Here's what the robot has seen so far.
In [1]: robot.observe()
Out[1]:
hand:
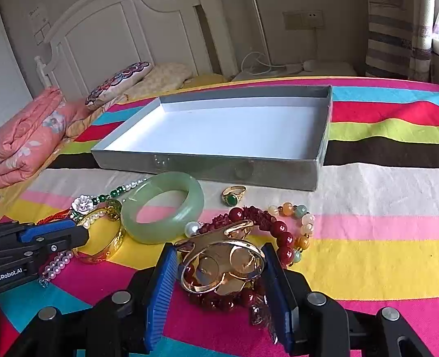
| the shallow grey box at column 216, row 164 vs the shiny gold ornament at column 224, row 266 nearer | the shiny gold ornament |
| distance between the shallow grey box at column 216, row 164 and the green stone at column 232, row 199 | 3.7 centimeters |
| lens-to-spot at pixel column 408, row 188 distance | 17.4 centimeters |
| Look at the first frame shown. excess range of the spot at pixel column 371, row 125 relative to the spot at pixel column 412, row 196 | 9.3 centimeters |
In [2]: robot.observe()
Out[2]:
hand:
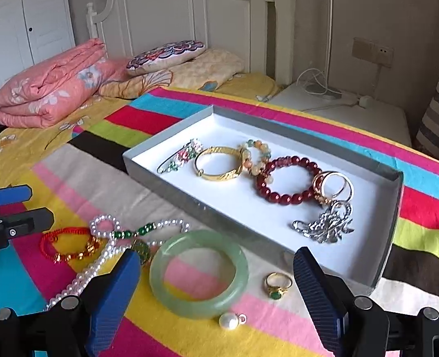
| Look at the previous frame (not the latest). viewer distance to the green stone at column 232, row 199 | 21.1 centimeters |
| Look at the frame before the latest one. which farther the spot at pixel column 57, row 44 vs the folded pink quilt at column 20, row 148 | the spot at pixel column 57, row 44 |
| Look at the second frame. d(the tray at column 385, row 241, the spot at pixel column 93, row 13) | 220.2 centimeters |
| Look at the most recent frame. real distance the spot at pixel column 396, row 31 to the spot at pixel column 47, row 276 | 123.2 centimeters |
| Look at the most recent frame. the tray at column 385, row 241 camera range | 18.8 centimeters |
